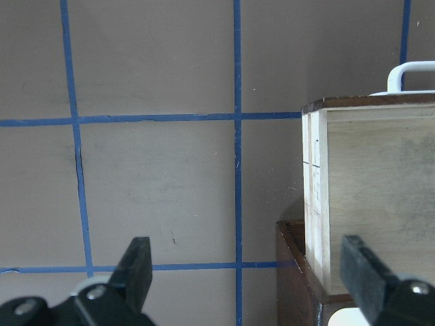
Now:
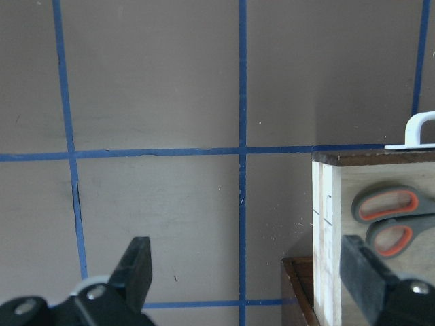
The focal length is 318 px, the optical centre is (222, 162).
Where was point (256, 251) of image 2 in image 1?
[251, 214]
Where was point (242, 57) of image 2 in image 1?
[236, 26]
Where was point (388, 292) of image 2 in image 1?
on the gripper
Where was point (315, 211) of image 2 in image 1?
[305, 162]
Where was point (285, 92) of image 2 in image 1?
[277, 59]
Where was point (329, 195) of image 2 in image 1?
[317, 139]
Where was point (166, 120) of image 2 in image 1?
[165, 86]
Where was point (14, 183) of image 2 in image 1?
[20, 148]
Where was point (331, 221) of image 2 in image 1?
[318, 164]
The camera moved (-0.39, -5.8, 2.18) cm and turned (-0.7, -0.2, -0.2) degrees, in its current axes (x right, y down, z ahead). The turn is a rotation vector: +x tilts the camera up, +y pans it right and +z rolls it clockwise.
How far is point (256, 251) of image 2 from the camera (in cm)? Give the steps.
In image 1: (251, 214)
Lens distortion: small
Corrected for the turn = (251, 214) rotated by (0.7, 0.2, 0.2) degrees = (252, 210)
Disparity in y = 210 - 251 = -41 px
Pixels from centre = 210 - 162 = 48 px
Depth = (focal length * move down - pixels from centre * move ahead) / disparity = (318 * (-5.8) - 48 * 2.18) / (-41) = (-1844.4 - 104.64) / (-41) = -1949.04 / (-41) = 47.5 cm
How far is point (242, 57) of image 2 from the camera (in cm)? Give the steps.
In image 1: (236, 26)
Lens distortion: small
Corrected for the turn = (236, 26) rotated by (0.7, 0.2, 0.2) degrees = (238, 21)
Disparity in y = 21 - 57 = -36 px
Pixels from centre = 21 - 162 = -141 px
Depth = (focal length * move down - pixels from centre * move ahead) / disparity = (318 * (-5.8) - (-141) * 2.18) / (-36) = (-1844.4 - (-307.38)) / (-36) = -1537.02 / (-36) = 42.7 cm
